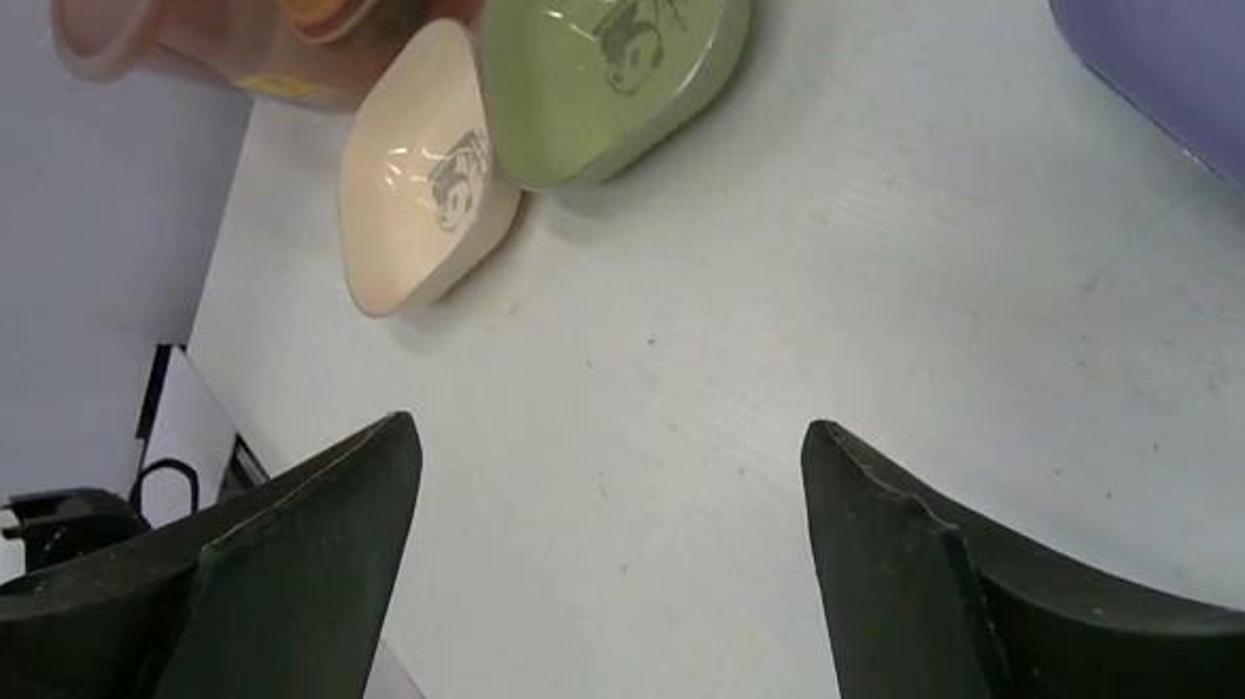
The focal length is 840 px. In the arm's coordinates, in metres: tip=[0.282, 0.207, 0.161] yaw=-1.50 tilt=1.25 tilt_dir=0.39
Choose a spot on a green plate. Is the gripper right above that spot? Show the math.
Green plate: pixel (617, 1)
Spot straight below the gripper: (957, 481)
Offset right in the picture ≈ -0.139 m
Offset up in the picture ≈ 0.226 m
Picture right, in the arm's axes = (cos(yaw), sin(yaw)) = (cos(-1.50), sin(-1.50)) = (0.071, -0.997)
Picture up, in the arm's axes = (-sin(yaw), cos(yaw)) = (0.997, 0.071)
Move = offset right × picture right + offset up × picture up = -0.139 × (0.071, -0.997) + 0.226 × (0.997, 0.071) = (0.215, 0.155) m
New position = tip + move = (0.282, 0.207) + (0.215, 0.155) = (0.497, 0.362) m
Length of the move = √(0.215² + 0.155²) = 0.265 m
Lined up (within 0.02 m)? 0.265 ≥ 0.02, so no
